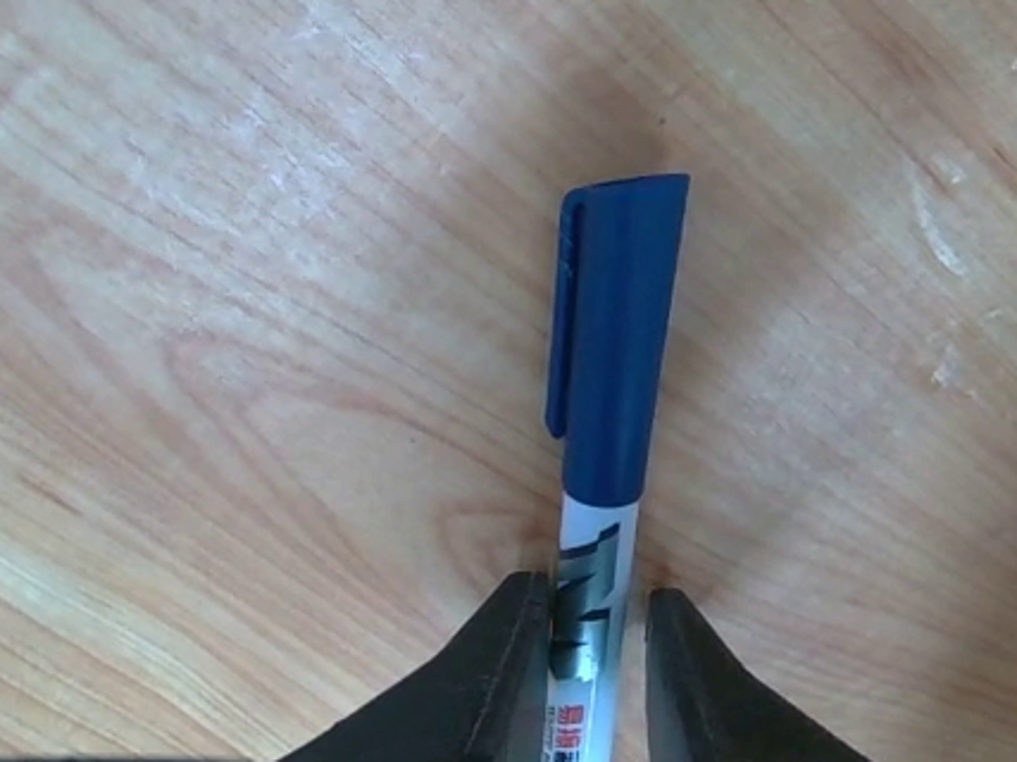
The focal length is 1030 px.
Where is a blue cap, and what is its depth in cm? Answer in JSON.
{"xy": [625, 215], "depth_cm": 11.8}
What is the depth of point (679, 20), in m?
0.117
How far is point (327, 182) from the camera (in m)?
0.124
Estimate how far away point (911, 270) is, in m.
0.131
